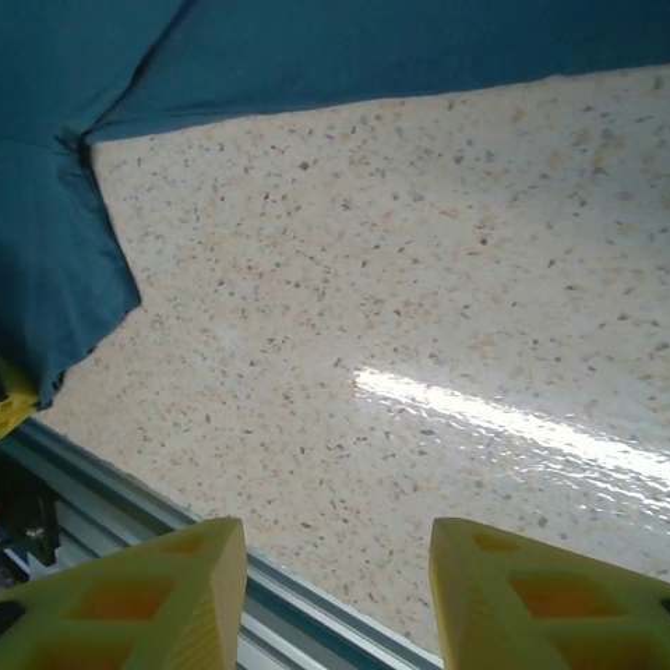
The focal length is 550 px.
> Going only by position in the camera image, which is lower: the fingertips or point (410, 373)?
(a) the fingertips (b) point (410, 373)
a
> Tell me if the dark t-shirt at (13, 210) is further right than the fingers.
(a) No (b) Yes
a
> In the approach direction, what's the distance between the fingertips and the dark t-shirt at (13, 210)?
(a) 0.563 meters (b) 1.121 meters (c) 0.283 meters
c
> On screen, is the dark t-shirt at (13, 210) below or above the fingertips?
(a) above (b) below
a
